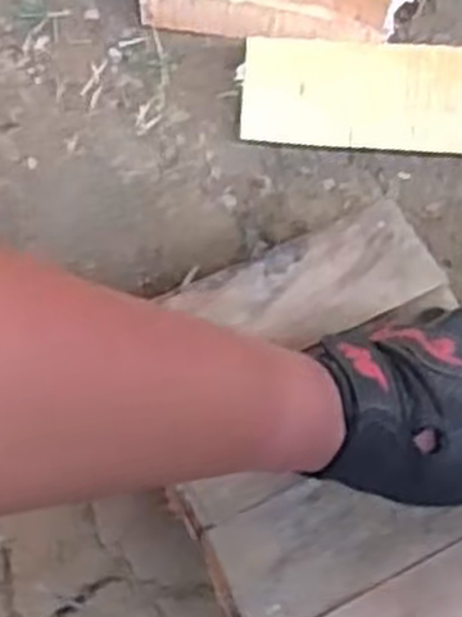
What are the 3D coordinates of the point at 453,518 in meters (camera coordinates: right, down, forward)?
(0.111, 0.105, 0.519)

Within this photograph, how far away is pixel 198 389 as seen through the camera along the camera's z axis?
0.39 m

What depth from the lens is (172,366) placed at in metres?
0.38

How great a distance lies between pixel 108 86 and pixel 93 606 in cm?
33.8

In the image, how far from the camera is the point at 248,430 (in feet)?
1.36

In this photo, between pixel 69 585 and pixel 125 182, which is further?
pixel 125 182

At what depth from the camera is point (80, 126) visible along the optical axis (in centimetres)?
68.7

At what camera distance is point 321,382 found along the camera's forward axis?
429 millimetres

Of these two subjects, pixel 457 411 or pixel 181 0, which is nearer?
pixel 457 411

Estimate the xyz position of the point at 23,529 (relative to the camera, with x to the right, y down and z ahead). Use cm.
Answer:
(-12.0, 12.7, 60.3)

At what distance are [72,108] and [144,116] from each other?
50mm

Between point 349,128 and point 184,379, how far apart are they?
12.71 inches

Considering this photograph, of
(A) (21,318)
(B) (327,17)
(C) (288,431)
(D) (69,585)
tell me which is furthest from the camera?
(B) (327,17)

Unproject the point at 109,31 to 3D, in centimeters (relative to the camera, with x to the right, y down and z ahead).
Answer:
(-8.5, -19.3, 71.3)

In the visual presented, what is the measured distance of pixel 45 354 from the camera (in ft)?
1.13

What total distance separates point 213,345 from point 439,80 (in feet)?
1.09

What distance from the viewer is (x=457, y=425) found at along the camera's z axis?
45.4 centimetres

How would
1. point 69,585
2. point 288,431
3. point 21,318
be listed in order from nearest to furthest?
point 21,318 < point 288,431 < point 69,585

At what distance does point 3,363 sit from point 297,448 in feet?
0.47

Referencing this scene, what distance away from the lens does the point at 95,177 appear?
675 millimetres

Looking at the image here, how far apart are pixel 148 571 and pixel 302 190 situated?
0.26m

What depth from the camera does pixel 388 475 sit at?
46.9 cm
